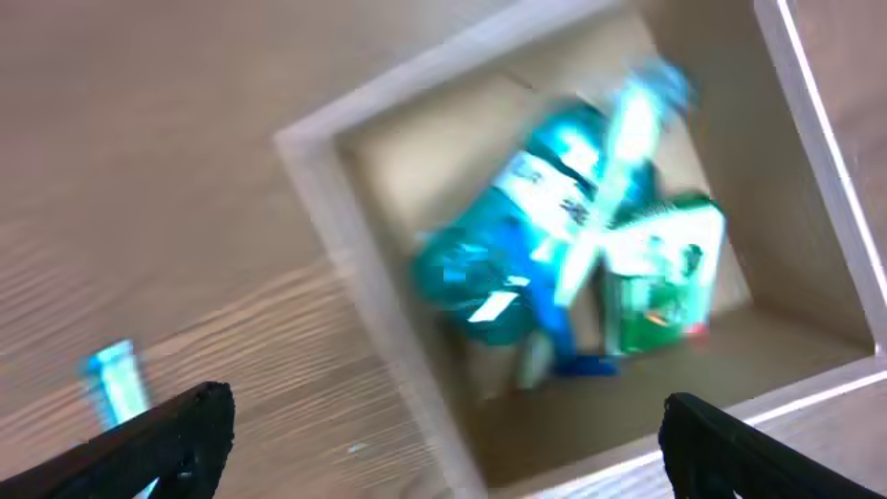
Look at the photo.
- When the wrist drifts right in the image from above the teal bottle at pixel (507, 241), is it going away from or toward the sachet at pixel (114, 383)?
= away from
- If a divider is placed between the sachet at pixel (114, 383) and the teal bottle at pixel (507, 241), on which side of it in the image does the teal bottle at pixel (507, 241) end up, left or right?
= right
- Would the green carton at pixel (665, 277) have to move leftward in the picture to reach its centre?
= yes
